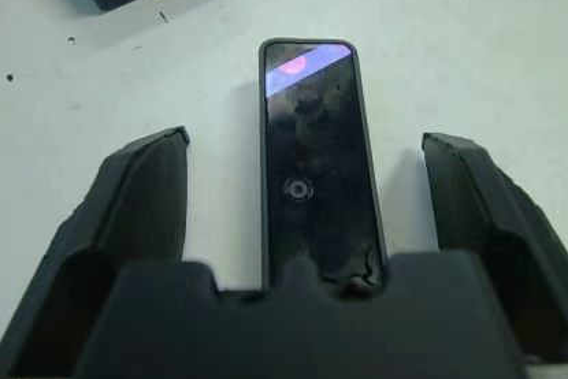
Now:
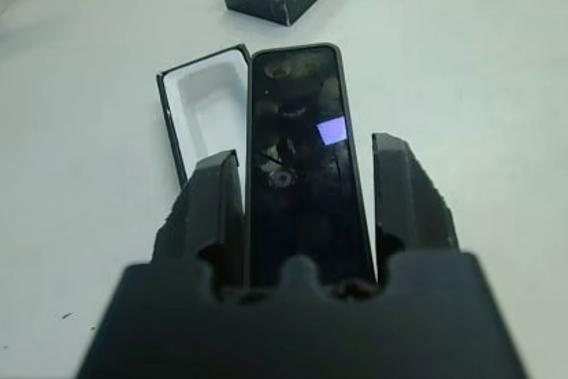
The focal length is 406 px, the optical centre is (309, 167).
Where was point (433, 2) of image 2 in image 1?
out of view
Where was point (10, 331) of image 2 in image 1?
out of view
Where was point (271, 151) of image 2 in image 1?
moved
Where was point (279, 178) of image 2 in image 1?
moved
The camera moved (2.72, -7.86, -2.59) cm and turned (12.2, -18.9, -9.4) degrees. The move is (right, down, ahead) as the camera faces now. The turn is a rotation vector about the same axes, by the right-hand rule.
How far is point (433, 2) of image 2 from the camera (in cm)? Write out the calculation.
Same point in image 1: out of view, so can't triangulate
Depth by eye ≈ 25.0 cm
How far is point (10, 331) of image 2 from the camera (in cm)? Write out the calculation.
Same point in image 1: out of view, so can't triangulate
Depth by eye ≈ 15.9 cm
